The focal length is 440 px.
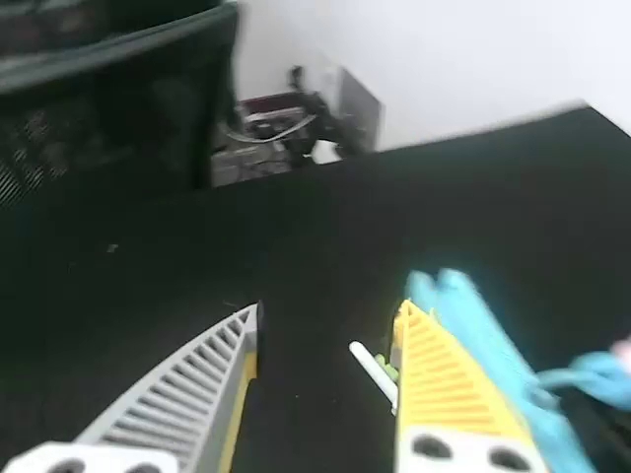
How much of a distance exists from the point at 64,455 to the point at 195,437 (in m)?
0.021

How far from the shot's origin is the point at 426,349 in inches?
4.34

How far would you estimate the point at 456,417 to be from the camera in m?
0.092

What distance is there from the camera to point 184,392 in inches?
3.63

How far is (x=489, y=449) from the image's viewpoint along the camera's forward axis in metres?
0.078

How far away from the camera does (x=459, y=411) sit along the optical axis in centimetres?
9.3

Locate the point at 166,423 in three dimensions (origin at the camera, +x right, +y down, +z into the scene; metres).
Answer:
(-0.028, 0.036, 0.085)

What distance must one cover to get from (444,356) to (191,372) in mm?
59

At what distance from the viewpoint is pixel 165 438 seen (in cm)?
8.2

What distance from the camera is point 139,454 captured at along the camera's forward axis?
0.234 feet

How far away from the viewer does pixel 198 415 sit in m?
0.087

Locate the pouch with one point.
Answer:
(494, 336)

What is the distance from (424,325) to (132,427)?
0.074 m

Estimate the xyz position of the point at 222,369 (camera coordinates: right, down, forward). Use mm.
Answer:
(-21, 30, 101)
